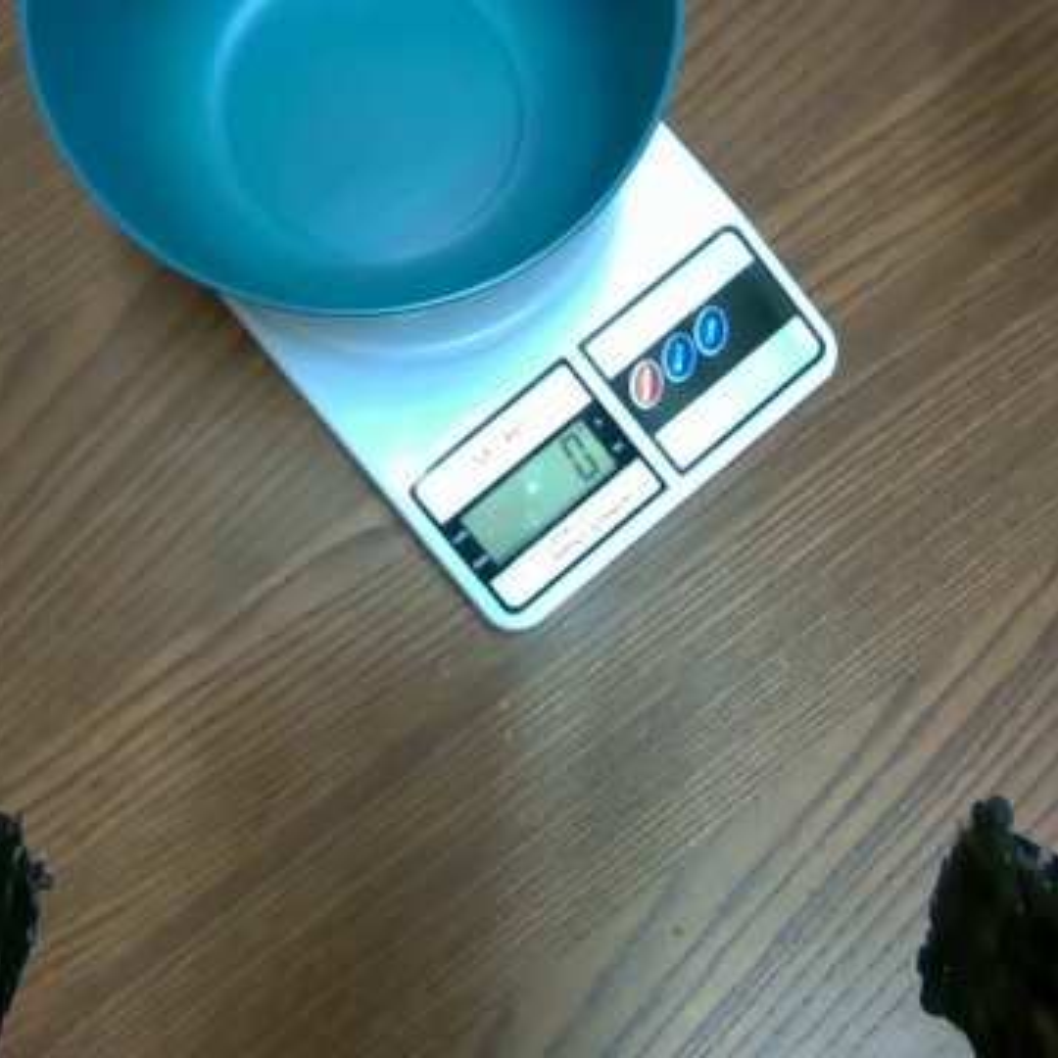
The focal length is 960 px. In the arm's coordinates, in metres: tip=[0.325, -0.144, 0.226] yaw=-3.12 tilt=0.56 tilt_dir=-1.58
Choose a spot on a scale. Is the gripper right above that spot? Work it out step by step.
Scale: at (539, 409)
Going straight down, the gripper lands at: (479, 701)
Error right in the image: about 0.018 m
Error up in the image: about 0.096 m
Image right, in the arm's axes = (cos(yaw), sin(yaw)) = (cos(-3.12), sin(-3.12)) = (-1.000, -0.022)
Image up, in the arm's axes = (-sin(yaw), cos(yaw)) = (0.022, -1.000)
Move = error right * image right + error up * image up = 0.018 * (-1.000, -0.022) + 0.096 * (0.022, -1.000) = (-0.016, -0.096) m
New position = tip + move = (0.325, -0.144) + (-0.016, -0.096) = (0.309, -0.240) m
Length of the move = sqrt((-0.016)^2 + (-0.096)^2) = 0.097 m
Lined up (within 0.02 m)? 0.097 >= 0.02, so no
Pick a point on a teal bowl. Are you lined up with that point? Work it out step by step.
Teal bowl: at (351, 151)
Going straight down, the gripper lands at: (479, 701)
Error right in the image: about -0.043 m
Error up in the image: about 0.172 m
Image right, in the arm's axes = (cos(yaw), sin(yaw)) = (cos(-3.12), sin(-3.12)) = (-1.000, -0.022)
Image up, in the arm's axes = (-sin(yaw), cos(yaw)) = (0.022, -1.000)
Move = error right * image right + error up * image up = -0.043 * (-1.000, -0.022) + 0.172 * (0.022, -1.000) = (0.047, -0.171) m
New position = tip + move = (0.325, -0.144) + (0.047, -0.171) = (0.372, -0.315) m
Length of the move = sqrt(0.047^2 + (-0.171)^2) = 0.177 m
Lined up (within 0.02 m)? 0.177 >= 0.02, so no
